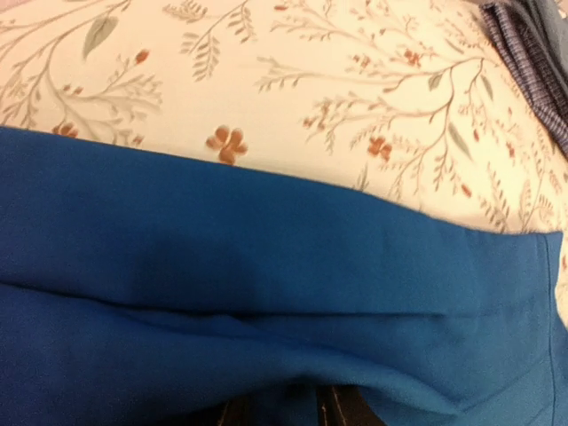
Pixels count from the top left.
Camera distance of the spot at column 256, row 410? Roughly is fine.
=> about 89 mm
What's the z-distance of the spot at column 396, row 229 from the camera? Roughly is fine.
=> about 125 mm
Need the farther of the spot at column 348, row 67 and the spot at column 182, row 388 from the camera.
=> the spot at column 348, row 67
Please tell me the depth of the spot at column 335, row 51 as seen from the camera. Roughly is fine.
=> about 155 mm
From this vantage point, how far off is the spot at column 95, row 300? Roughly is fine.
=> about 86 mm
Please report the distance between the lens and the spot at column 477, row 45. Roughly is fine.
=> about 225 mm
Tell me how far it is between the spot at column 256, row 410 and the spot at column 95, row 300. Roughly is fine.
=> about 67 mm
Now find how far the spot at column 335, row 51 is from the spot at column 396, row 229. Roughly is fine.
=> about 105 mm
